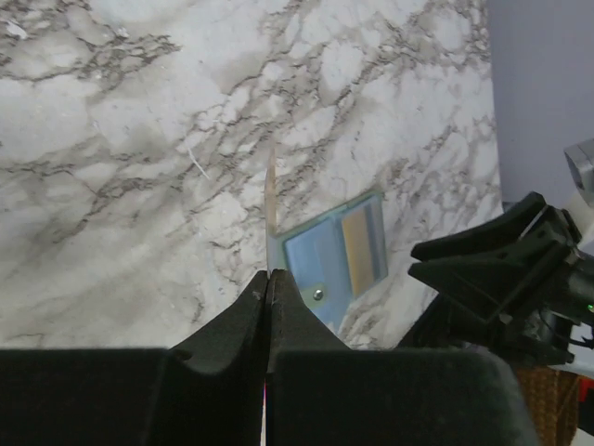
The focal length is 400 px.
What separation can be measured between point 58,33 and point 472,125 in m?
0.56

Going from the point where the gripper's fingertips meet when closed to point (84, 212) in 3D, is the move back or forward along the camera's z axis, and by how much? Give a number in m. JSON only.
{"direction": "forward", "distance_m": 0.079}

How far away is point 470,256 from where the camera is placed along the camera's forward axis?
347 mm

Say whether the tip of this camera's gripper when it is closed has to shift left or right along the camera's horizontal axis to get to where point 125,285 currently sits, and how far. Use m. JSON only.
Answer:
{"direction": "left", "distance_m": 0.097}

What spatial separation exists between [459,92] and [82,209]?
1.718ft

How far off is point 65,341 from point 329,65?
0.997 ft

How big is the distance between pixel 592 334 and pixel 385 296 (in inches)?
10.07

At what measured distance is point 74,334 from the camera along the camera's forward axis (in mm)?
229

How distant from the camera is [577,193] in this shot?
1.083 feet

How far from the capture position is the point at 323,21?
0.36 m

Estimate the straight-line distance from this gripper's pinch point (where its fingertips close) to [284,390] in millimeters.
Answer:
117

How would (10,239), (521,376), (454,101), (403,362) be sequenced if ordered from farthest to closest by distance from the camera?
(521,376), (454,101), (10,239), (403,362)

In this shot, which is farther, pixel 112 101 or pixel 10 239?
pixel 112 101

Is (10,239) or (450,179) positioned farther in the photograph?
(450,179)

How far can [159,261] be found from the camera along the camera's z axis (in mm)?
264

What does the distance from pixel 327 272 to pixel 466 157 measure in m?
0.35

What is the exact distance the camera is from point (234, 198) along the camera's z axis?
30.4 cm

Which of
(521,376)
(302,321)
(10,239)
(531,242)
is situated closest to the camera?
(302,321)

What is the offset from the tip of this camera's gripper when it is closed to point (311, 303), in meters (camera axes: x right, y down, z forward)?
(0.023, 0.053, 0.217)

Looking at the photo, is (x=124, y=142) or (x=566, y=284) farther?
(x=566, y=284)

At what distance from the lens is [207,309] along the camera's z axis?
11.55 inches

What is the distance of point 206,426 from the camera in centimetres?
4.8

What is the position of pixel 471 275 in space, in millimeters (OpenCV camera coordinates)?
(153, 46, 352)

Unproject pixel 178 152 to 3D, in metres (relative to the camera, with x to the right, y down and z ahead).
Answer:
(-0.079, -0.047, 0.268)

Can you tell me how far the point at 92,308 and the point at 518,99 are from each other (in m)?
0.70

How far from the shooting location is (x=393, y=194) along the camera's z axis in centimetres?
46.8

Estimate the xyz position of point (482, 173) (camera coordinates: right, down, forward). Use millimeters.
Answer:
(301, -81, 657)
